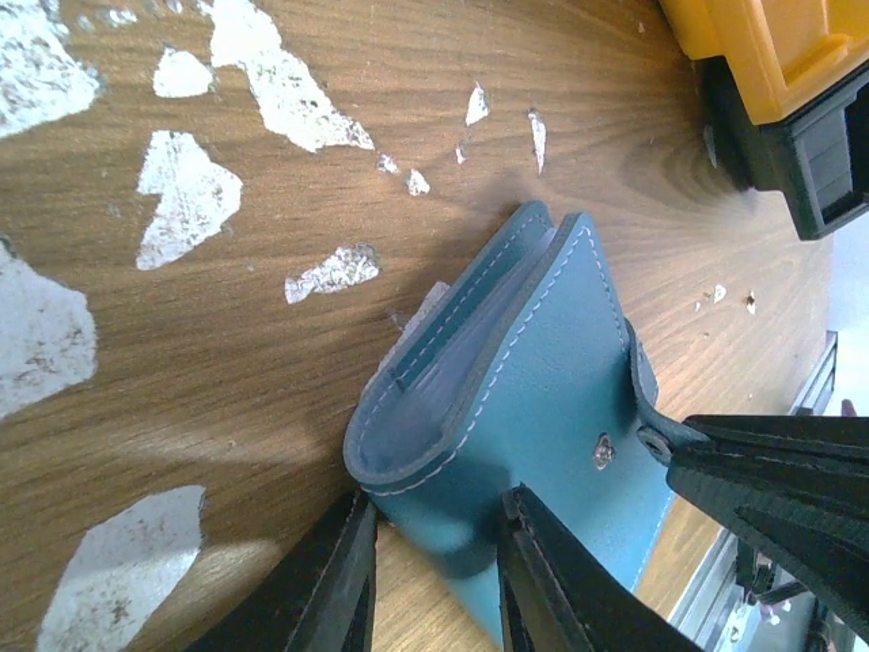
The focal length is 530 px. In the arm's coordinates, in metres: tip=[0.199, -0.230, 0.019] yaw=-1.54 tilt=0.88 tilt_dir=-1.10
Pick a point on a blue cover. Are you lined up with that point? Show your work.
Blue cover: at (498, 397)
Where the gripper would land if lowered straight down: (436, 522)
Gap right in the picture ≈ 0.005 m
Gap up in the picture ≈ 0.024 m
Picture right, in the arm's axes = (cos(yaw), sin(yaw)) = (cos(-1.54), sin(-1.54)) = (0.031, -1.000)
Picture up, in the arm's axes = (-sin(yaw), cos(yaw)) = (1.000, 0.031)
Move = gap right × picture right + gap up × picture up = 0.005 × (0.031, -1.000) + 0.024 × (1.000, 0.031) = (0.024, -0.004) m
New position = tip + move = (0.199, -0.230) + (0.024, -0.004) = (0.223, -0.234) m
Length of the move = √(0.024² + (-0.004)²) = 0.024 m
Lined up (within 0.02 m)? 0.024 ≥ 0.02, so no
